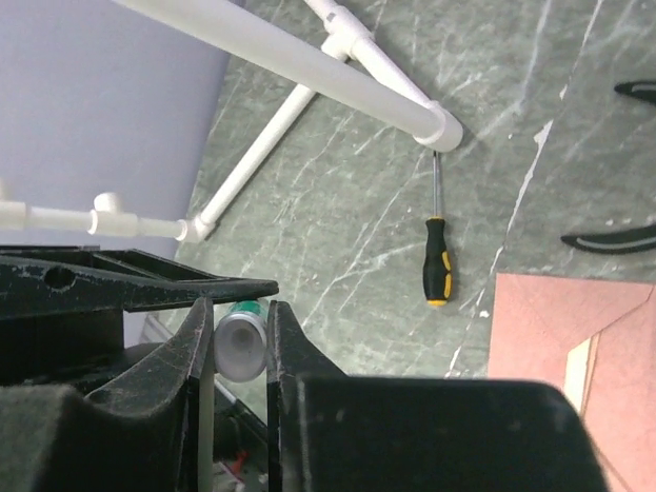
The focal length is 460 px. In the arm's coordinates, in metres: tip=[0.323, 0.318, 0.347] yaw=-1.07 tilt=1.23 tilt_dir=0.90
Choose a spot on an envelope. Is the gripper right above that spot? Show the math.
Envelope: pixel (601, 337)
Spot straight below the gripper: (261, 308)
Offset right in the picture ≈ 0.023 m
Offset up in the picture ≈ -0.010 m
Picture right, in the arm's axes = (cos(yaw), sin(yaw)) = (cos(-1.07), sin(-1.07)) = (0.480, -0.877)
Picture up, in the arm's axes = (-sin(yaw), cos(yaw)) = (0.877, 0.480)
Move = offset right × picture right + offset up × picture up = 0.023 × (0.480, -0.877) + (-0.010) × (0.877, 0.480) = (0.002, -0.025) m
Goal = tip + move = (0.323, 0.318) + (0.002, -0.025) = (0.325, 0.293) m
Distance to move = √(0.002² + (-0.025)²) = 0.025 m
Lined up (within 0.02 m)? 0.025 ≥ 0.02, so no
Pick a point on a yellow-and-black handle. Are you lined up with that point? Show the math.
Yellow-and-black handle: pixel (437, 263)
Spot straight below the gripper: (261, 308)
Offset right in the picture ≈ -0.094 m (measured in the arm's xy plane; from this camera angle, the point appears right of the landing spot)
Offset up in the picture ≈ 0.058 m
Picture right, in the arm's axes = (cos(yaw), sin(yaw)) = (cos(-1.07), sin(-1.07)) = (0.480, -0.877)
Picture up, in the arm's axes = (-sin(yaw), cos(yaw)) = (0.877, 0.480)
Move = offset right × picture right + offset up × picture up = -0.094 × (0.480, -0.877) + 0.058 × (0.877, 0.480) = (0.006, 0.110) m
Goal = tip + move = (0.323, 0.318) + (0.006, 0.110) = (0.329, 0.428) m
Distance to move = √(0.006² + 0.110²) = 0.110 m
Lined up (within 0.02 m)? 0.110 ≥ 0.02, so no
